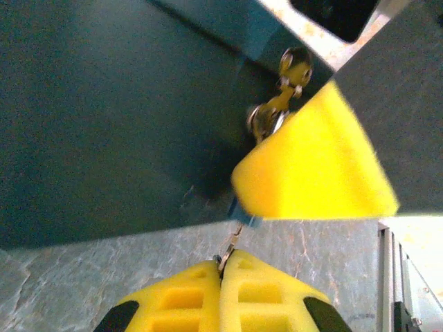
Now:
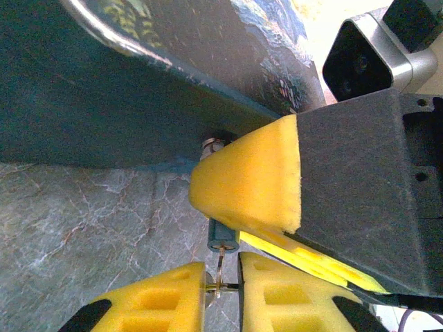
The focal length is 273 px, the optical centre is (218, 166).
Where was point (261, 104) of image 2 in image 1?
moved
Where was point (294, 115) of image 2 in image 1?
moved
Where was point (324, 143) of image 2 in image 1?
moved
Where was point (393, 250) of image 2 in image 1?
out of view
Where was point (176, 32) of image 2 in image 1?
moved
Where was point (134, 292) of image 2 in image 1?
on the gripper
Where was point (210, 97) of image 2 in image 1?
moved
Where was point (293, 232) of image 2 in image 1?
moved
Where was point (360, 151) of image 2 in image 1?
moved
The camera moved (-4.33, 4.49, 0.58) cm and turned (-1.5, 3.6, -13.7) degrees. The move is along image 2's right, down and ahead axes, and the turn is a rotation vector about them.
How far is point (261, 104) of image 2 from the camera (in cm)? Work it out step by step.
Same point in image 1: it moved, so can't triangulate
Estimated depth ≈ 9.1 cm
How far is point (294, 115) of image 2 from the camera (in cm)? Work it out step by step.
Same point in image 1: it moved, so can't triangulate
Estimated depth ≈ 8.3 cm
